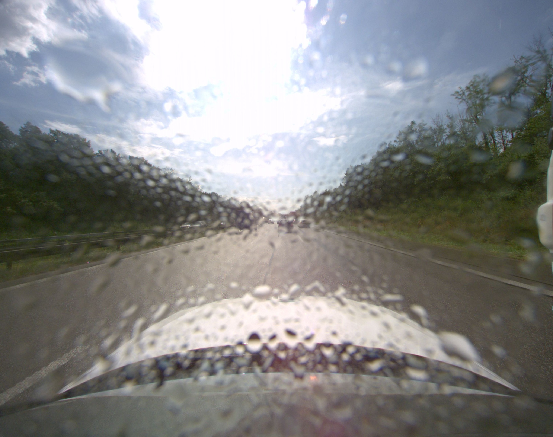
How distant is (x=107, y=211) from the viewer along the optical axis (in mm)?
41565

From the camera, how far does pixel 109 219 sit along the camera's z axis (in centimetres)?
4094

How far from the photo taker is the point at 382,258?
7606 millimetres

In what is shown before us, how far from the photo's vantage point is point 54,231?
1142 inches

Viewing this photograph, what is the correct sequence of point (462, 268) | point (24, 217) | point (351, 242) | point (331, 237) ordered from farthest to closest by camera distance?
point (24, 217)
point (331, 237)
point (351, 242)
point (462, 268)

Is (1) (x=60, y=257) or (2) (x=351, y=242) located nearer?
(1) (x=60, y=257)

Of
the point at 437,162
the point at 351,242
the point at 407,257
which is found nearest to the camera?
the point at 407,257

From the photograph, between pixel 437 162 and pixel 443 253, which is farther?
pixel 437 162

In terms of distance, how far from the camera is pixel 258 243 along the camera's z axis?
12431mm

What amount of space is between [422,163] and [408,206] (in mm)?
4788

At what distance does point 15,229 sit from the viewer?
2553cm

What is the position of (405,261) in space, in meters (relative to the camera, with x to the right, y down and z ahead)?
(4.18, 1.46, 6.92)

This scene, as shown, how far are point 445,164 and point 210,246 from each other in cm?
2104

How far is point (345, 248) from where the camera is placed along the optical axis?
32.7ft

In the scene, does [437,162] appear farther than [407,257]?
Yes

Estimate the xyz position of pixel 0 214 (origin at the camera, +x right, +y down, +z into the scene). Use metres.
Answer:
(-35.93, -0.38, 26.58)

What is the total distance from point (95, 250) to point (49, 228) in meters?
32.4

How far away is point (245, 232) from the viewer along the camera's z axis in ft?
78.5

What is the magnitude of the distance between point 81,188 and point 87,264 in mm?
44401

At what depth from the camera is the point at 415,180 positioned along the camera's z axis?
86.9 feet

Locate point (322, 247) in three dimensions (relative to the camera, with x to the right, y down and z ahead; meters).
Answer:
(2.13, 1.54, 10.60)

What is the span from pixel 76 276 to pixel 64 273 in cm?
71

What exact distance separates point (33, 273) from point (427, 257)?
1265 centimetres
